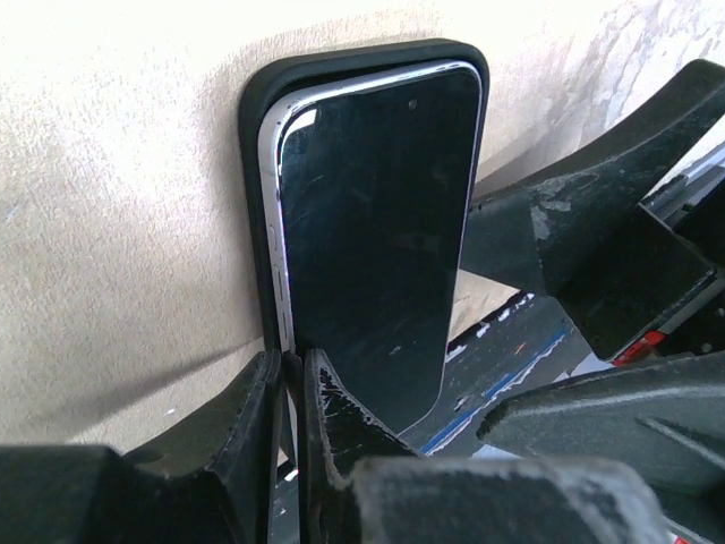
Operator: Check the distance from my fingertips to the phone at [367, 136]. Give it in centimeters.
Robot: 6.8
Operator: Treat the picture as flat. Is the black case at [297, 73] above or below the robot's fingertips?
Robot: above
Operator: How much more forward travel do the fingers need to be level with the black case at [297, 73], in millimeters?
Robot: 29
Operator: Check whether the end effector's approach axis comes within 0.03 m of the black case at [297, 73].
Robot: no
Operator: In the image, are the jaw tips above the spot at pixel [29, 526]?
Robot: yes
